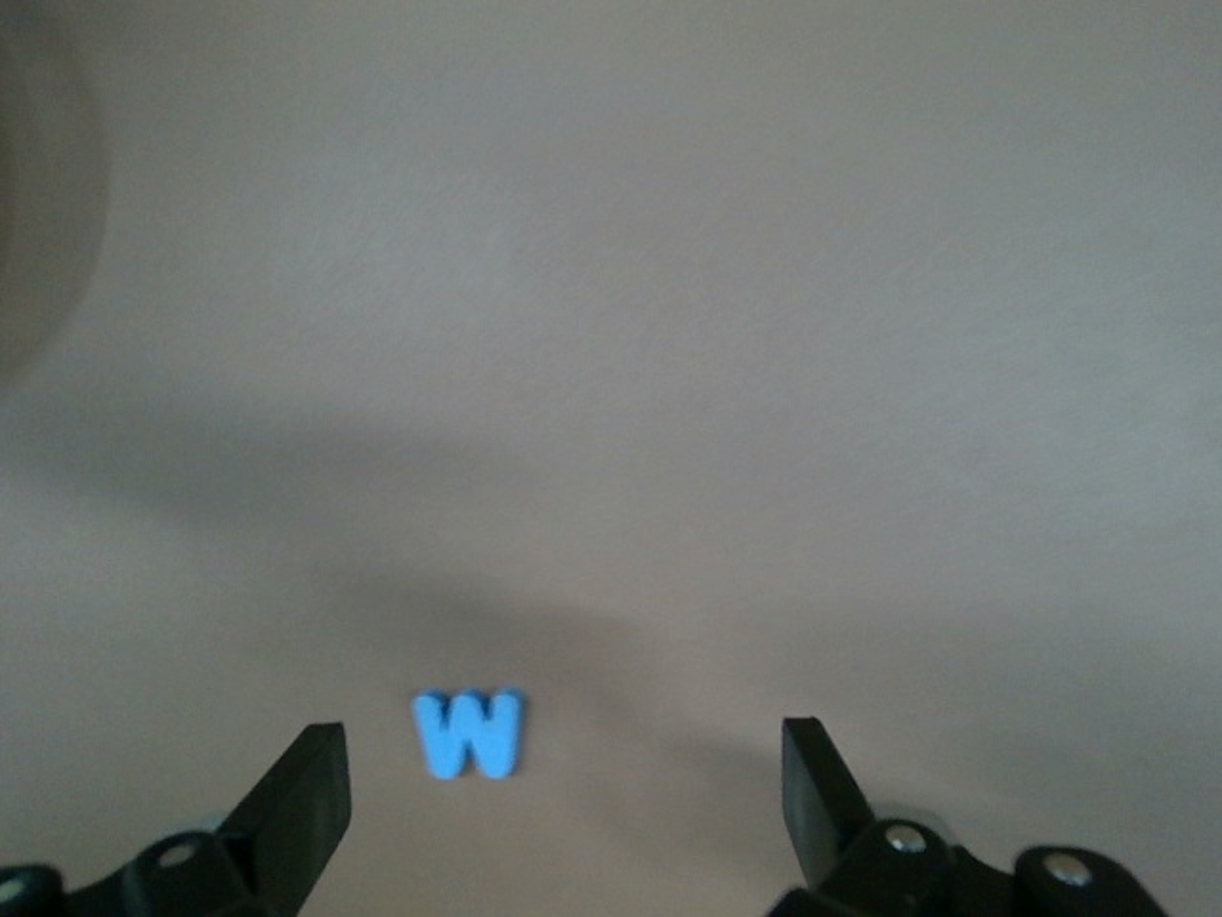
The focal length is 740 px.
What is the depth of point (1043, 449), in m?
0.25
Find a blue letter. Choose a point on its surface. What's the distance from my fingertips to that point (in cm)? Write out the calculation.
Where the fingertips would meet: at (566, 730), depth ≈ 16.4 cm
Blue letter: at (455, 726), depth ≈ 27.0 cm
Ahead = object depth - fingertip depth = 27.0 - 16.4 = 10.6 cm
Right of the fingertips ≈ -4.8 cm
Down from the fingertips ≈ 3.7 cm
Total distance = √(ahead² + right² + down²) = √(10.6² + (-4.8)² + 3.7²) = 12.2 cm
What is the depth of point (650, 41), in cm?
25.9
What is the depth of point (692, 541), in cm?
26.5
